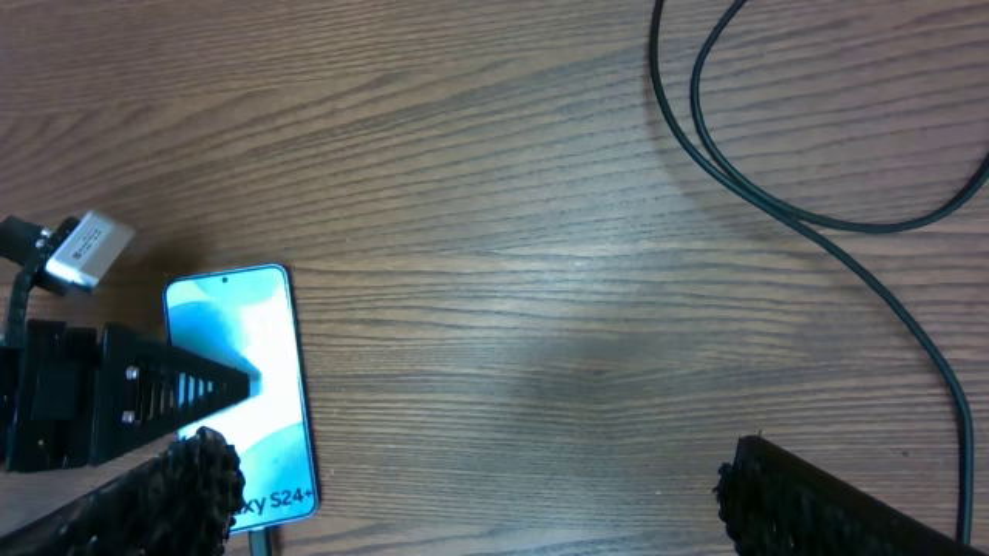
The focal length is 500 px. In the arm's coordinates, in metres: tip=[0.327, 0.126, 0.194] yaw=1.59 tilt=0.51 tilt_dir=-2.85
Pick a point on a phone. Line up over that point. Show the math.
Phone: at (227, 308)
Going straight down, the gripper lands at: (543, 355)
Gap right in the image ~ -0.197 m
Gap up in the image ~ 0.027 m
Image right, in the arm's axes = (cos(yaw), sin(yaw)) = (cos(1.59), sin(1.59)) = (-0.019, 1.000)
Image up, in the arm's axes = (-sin(yaw), cos(yaw)) = (-1.000, -0.019)
Move = gap right * image right + gap up * image up = -0.197 * (-0.019, 1.000) + 0.027 * (-1.000, -0.019) = (-0.023, -0.198) m
New position = tip + move = (0.327, 0.126) + (-0.023, -0.198) = (0.304, -0.072) m
Length of the move = sqrt((-0.023)**2 + (-0.198)**2) = 0.199 m
Lined up before the move (within 0.02 m)? 0.199 >= 0.02, so no
